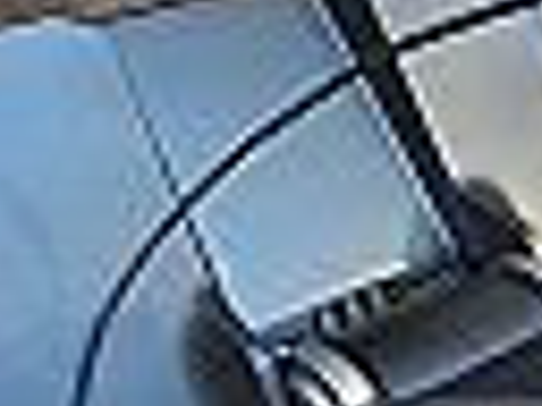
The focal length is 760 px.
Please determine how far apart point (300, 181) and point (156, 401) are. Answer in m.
Around 0.189 metres
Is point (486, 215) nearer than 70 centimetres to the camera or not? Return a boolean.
True
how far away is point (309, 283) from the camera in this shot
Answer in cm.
Around 51.0 centimetres
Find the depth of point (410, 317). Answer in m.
Around 0.431 metres
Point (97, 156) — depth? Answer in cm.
Around 46.2 centimetres
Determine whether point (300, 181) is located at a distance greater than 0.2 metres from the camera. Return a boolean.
True
